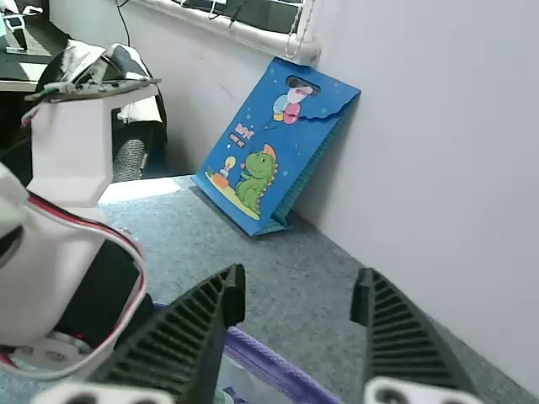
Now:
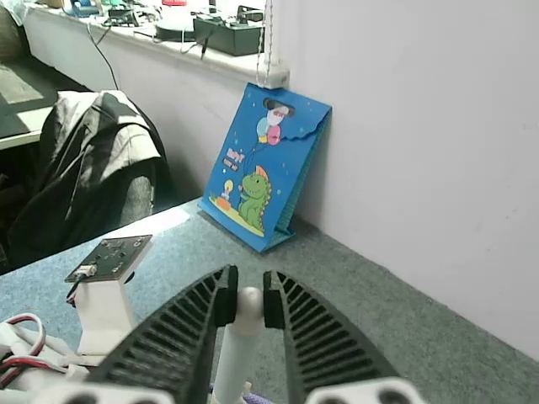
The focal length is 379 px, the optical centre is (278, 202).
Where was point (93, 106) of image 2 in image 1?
[102, 56]
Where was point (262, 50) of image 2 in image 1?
[295, 30]
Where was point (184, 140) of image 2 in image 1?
[189, 118]
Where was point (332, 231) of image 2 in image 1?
[330, 231]
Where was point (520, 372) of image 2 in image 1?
out of view
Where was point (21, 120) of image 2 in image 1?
[22, 69]
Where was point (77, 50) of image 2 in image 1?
[97, 17]
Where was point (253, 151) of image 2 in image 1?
[265, 128]
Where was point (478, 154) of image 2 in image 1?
[522, 157]
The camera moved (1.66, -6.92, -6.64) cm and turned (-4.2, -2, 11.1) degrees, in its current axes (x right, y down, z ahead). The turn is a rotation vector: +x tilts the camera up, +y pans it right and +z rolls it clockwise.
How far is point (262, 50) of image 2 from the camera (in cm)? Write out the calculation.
Same point in image 1: (295, 30)
Lens distortion: small
With the camera's turn undone = (295, 30) rotated by (4.2, 2, -11.1) degrees = (272, -6)
Shift in y = -6 - 50 = -56 px
Pixels from centre = -6 - 202 = -208 px
Depth = (focal length × move down - pixels from centre × move ahead) / shift = (379 × (-6.92) - (-208) × (-6.64)) / (-56) = (-2622.68 - 1381.12) / (-56) = -4003.8 / (-56) = 71.5 cm
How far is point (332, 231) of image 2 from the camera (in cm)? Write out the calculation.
Same point in image 1: (330, 231)
Lens distortion: small
With the camera's turn undone = (330, 231) rotated by (4.2, 2, -11.1) degrees = (345, 192)
Shift in y = 192 - 231 = -39 px
Pixels from centre = 192 - 202 = -10 px
Depth = (focal length × move down - pixels from centre × move ahead) / shift = (379 × (-6.92) - (-10) × (-6.64)) / (-39) = (-2622.68 - 66.4) / (-39) = -2689.08 / (-39) = 69.0 cm
